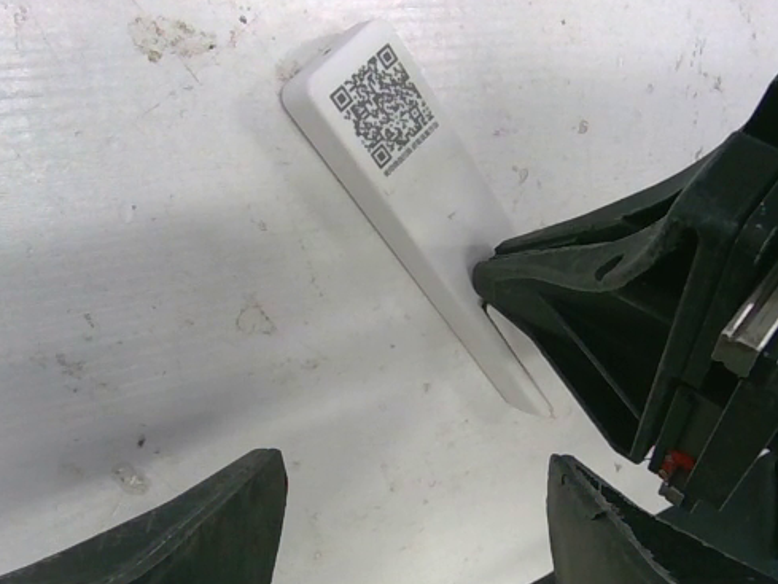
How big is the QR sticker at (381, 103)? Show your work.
Actual size ≈ 2.7 cm
Opposite edges: (358, 70), (414, 149)
Size in pixels = sqrt((414 - 358)^2 + (149 - 70)^2) = 97 px
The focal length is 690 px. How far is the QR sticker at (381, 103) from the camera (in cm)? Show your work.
Distance = focal length * actual size / size in pixels = 690 * 2.7 / 97 = 19.2 cm
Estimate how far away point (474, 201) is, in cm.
22.6
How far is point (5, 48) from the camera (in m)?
0.164
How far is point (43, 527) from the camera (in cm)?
19.1
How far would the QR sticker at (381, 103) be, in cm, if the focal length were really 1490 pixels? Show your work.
Distance = focal length * actual size / size in pixels = 1490 * 2.7 / 97 = 41.5 cm
